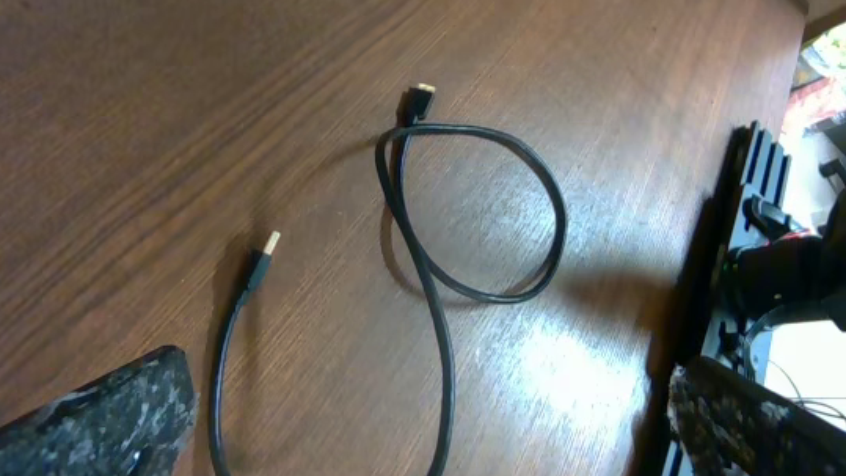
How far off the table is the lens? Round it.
The camera is at 29 centimeters.

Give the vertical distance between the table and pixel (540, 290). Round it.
Its height is 0 centimeters.

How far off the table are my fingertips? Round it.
The drop is 20 centimeters.

